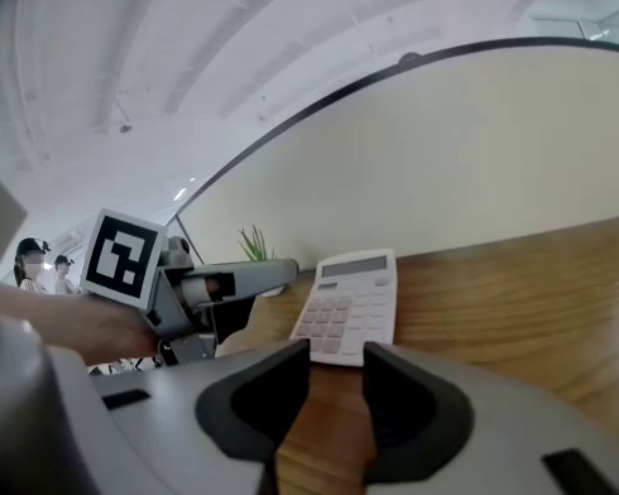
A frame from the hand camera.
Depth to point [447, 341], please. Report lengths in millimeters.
Approx. 130 millimeters
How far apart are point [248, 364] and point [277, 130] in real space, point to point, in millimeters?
Approx. 325 millimeters
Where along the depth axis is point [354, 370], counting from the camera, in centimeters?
Approx. 15 centimeters
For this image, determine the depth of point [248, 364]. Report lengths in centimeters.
Approx. 7 centimeters
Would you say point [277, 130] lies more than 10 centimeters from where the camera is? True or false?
True
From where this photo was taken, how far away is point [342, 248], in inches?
Approx. 13 inches
